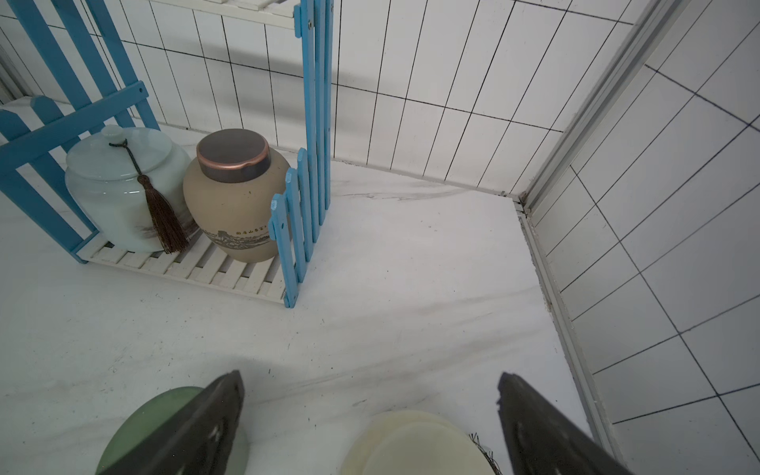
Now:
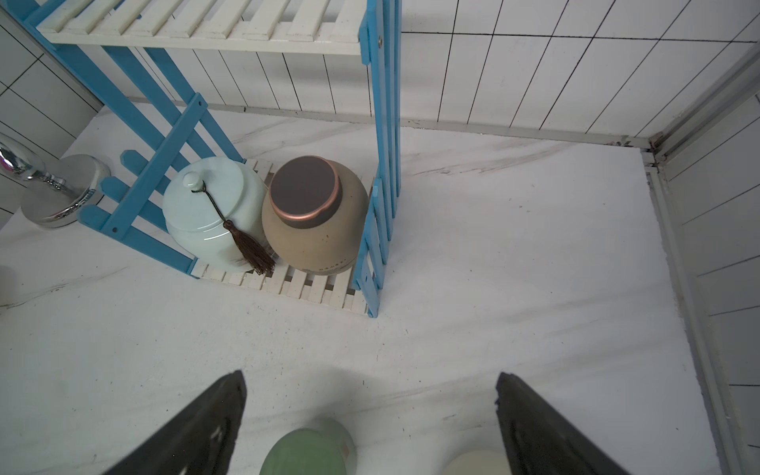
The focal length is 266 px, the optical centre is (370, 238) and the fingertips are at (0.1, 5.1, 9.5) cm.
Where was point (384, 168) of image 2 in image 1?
[311, 149]
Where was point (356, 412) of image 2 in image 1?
[255, 403]
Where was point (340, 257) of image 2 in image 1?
[260, 222]
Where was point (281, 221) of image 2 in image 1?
[204, 175]
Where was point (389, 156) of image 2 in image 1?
[317, 140]
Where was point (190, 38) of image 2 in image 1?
out of view
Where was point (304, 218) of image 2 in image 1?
[229, 168]
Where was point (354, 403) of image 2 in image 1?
[254, 394]
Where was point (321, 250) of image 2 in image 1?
[242, 206]
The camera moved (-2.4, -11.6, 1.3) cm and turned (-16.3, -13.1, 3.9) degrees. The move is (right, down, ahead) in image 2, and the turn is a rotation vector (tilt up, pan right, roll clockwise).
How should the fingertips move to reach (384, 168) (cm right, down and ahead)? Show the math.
Match in image 1: (311, 149)
Lens distortion: small
Without the rotation = (311, 149) rotated by (16.3, 13.1, -3.9) degrees = (360, 60)
Shift in y = 60 − 168 = -108 px
Pixels from centre = 60 − 238 = -178 px
Depth = (focal length × move down − pixels from centre × move ahead) ÷ shift = (266 × (-11.6) − (-178) × 1.3) ÷ (-108) = (-3085.6 − (-231.4)) ÷ (-108) = -2854.2 ÷ (-108) = 26.4 cm
Right of the camera ≈ 1.5 cm
Down from the camera ≈ -6.4 cm
From the fingertips = (right, down, depth) − fingertips = (1.5, -6.4, 26.4) − (0.1, 5.1, 9.5) = (1.4, -11.5, 16.9) cm
Between the fingers? no
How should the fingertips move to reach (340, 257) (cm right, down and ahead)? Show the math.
Match in image 1: (260, 222)
Lens distortion: small
Without the rotation = (260, 222) rotated by (16.3, 13.1, -3.9) degrees = (319, 152)
Shift in y = 152 − 257 = -105 px
Pixels from centre = 152 − 238 = -86 px
Depth = (focal length × move down − pixels from centre × move ahead) ÷ shift = (266 × (-11.6) − (-86) × 1.3) ÷ (-105) = (-3085.6 − (-111.8)) ÷ (-105) = -2973.8 ÷ (-105) = 28.3 cm
Right of the camera = (x − centre x) × depth ÷ focal length = (340 − 370) × 28.3 ÷ 266 = -3.2 cm
Down from the camera = (y − centre y) × depth ÷ focal length = (257 − 238) × 28.3 ÷ 266 = 2.0 cm
From the fingertips = (right, down, depth) − fingertips = (-3.2, 2.0, 28.3) − (0.1, 5.1, 9.5) = (-3.3, -3.1, 18.8) cm
Between the fingers? no
